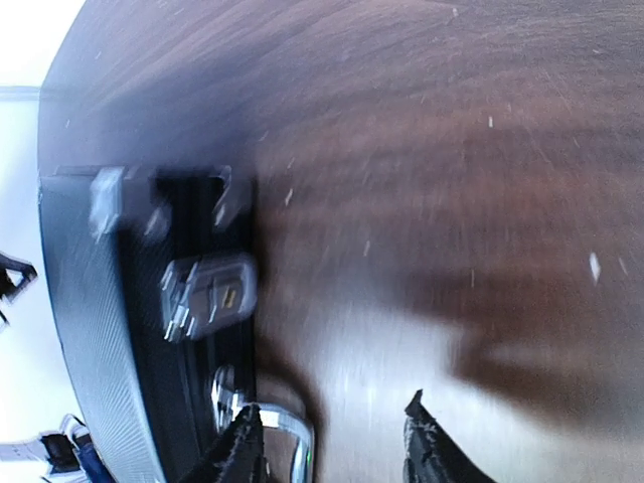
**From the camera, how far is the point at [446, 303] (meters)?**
0.100 meters or so.

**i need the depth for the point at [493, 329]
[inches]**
Around 3.6 inches.

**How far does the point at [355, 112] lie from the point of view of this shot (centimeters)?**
I'd say 10.9 centimeters.

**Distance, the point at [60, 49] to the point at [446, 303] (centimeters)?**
Estimated: 64.8 centimeters.

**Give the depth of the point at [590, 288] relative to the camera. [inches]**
The point at [590, 288] sits about 2.9 inches away.

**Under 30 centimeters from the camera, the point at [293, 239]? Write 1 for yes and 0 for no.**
1

